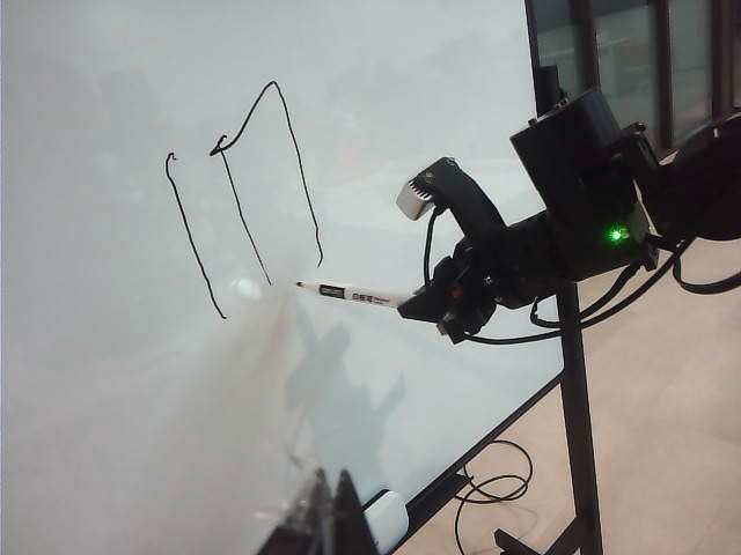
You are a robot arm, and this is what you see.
Is the boxy zero at pixel x=271, y=174 beyond where the jaws end up after a 30 cm advance along their pointing direction? Yes or no?
Answer:
yes
So is the boxy zero at pixel x=271, y=174 left of the fingers, or right of them?
Answer:
left
